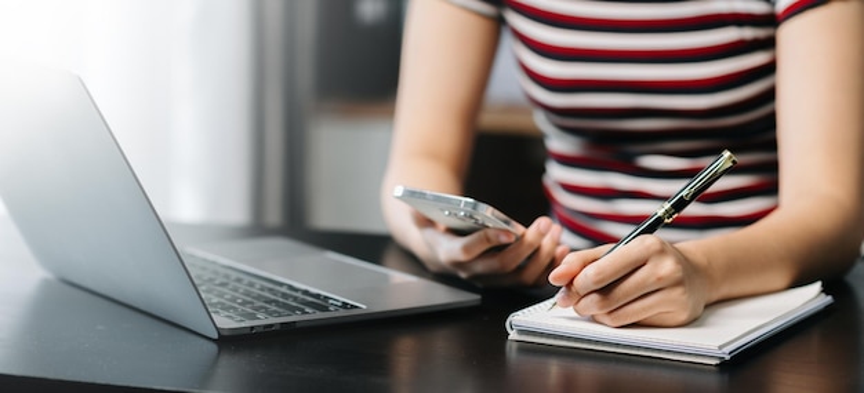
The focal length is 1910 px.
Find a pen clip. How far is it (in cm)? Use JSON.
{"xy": [710, 175], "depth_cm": 110.9}
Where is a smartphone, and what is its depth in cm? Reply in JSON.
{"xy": [456, 210], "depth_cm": 115.1}
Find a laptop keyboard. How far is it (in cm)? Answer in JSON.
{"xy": [256, 294], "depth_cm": 117.5}
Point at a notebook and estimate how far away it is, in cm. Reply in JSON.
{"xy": [675, 342], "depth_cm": 104.2}
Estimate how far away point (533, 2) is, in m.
1.49
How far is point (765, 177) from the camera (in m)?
1.48
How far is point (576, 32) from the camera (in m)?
1.49
